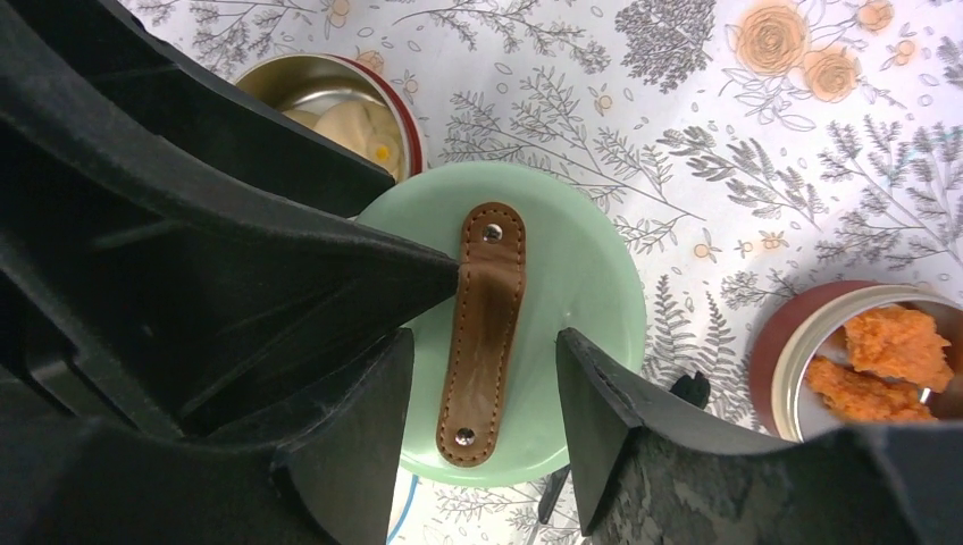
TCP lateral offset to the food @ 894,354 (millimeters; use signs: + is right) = 216
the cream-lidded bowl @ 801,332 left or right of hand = right
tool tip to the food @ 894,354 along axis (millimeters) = 52
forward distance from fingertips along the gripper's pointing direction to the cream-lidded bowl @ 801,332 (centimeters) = 6.4
